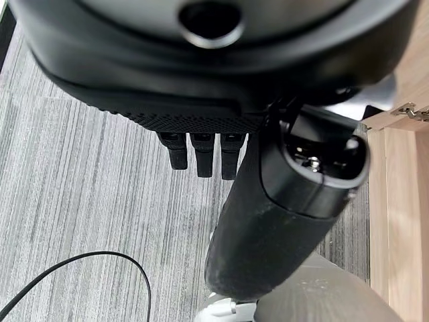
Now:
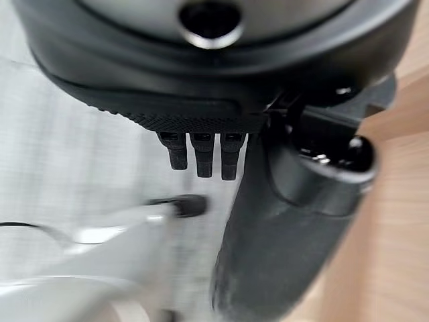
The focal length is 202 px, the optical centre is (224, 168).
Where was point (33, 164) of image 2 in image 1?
[144, 181]
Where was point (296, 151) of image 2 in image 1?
on the gripper
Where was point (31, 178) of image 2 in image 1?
[142, 193]
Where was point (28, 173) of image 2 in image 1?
[140, 189]
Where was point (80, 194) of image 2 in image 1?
[178, 207]
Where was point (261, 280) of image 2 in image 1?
moved
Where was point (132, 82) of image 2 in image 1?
on the gripper
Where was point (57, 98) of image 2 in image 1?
hidden
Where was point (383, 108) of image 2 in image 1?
on the gripper
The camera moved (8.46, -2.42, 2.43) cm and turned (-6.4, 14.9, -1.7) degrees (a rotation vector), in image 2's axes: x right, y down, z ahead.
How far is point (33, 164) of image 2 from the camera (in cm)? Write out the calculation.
Same point in image 1: (144, 181)
Lens distortion: small
With the camera's turn undone = (144, 181) rotated by (6.4, -14.9, 1.7) degrees = (74, 155)
Parallax in x = 74 - 33 = 41 px
Pixels from centre = 74 - 224 = -150 px
Depth = (focal length * move right - pixels from centre * move ahead) / parallax = (202 * 8.46 - (-150) * 2.43) / 41 = (1708.92 - (-364.5)) / 41 = 2073.42 / 41 = 50.6 cm
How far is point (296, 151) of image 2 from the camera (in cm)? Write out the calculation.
Same point in image 1: it moves with the camera, so can't triangulate
Depth by eye: about 5.2 cm
